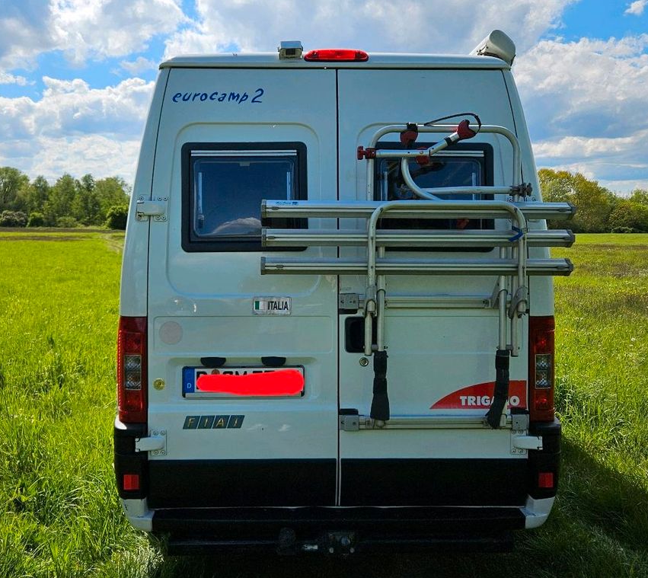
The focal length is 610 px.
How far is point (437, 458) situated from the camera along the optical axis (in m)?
3.16

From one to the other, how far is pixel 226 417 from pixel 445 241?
55.3 inches

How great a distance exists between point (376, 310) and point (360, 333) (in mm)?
223

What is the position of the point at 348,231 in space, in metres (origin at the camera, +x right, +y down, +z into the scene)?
(0.12, -0.27, 2.88)

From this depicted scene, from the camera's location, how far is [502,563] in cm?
370

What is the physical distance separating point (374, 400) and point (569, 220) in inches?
51.1

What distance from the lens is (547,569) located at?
3595 millimetres

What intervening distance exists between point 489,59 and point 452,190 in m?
0.82

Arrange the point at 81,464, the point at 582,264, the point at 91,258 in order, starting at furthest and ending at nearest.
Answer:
the point at 91,258 > the point at 582,264 > the point at 81,464

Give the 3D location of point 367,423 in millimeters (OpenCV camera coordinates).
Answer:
(220, 677, 3090)

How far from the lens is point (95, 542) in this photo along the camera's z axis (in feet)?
12.6

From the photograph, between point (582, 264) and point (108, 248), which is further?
point (108, 248)

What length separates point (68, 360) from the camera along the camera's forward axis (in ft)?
25.8

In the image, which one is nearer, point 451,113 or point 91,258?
point 451,113

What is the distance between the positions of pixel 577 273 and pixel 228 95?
67.8 ft

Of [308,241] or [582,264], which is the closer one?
[308,241]

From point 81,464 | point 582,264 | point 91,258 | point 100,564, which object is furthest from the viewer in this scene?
point 91,258

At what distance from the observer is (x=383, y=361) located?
2952 millimetres

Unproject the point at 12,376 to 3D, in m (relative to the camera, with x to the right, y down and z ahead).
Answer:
(-3.64, 1.02, 7.23)

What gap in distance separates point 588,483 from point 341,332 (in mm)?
2660

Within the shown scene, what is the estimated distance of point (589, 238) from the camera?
44.8 metres

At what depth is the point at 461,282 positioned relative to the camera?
3.12 m

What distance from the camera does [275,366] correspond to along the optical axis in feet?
10.2
